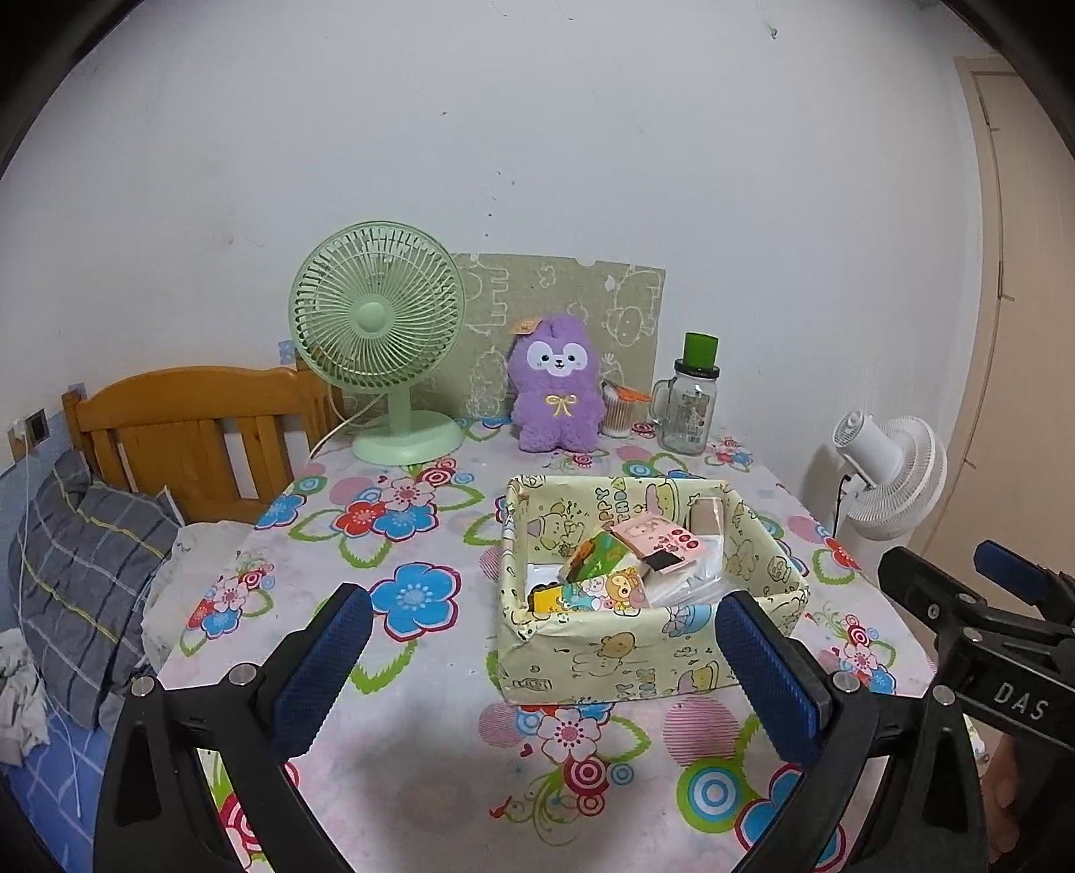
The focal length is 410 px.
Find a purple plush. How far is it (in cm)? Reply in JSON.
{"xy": [555, 385], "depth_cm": 58.1}
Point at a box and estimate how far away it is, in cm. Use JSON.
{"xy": [605, 662], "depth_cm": 21.3}
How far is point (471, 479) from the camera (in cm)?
52.0
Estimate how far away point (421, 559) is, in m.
0.377
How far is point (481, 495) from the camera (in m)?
0.488
